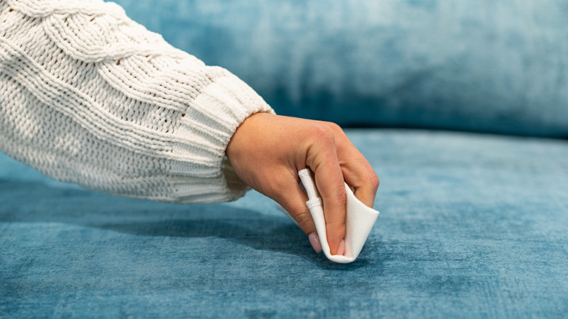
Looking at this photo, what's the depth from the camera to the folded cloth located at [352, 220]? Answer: Approx. 465mm.
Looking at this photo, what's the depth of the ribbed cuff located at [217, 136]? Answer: Approx. 485mm.
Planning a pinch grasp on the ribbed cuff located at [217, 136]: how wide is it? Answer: Approx. 89mm.
